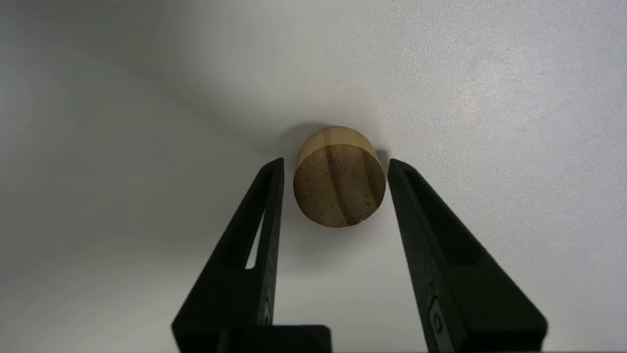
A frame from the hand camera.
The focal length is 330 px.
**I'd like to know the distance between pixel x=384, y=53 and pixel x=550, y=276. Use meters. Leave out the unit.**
0.140

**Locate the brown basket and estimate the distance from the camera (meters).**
Brown basket not visible

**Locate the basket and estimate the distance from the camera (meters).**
Not in view

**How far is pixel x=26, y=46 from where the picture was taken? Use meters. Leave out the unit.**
0.118

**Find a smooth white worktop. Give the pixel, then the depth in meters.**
x=134, y=118, 0.132 m

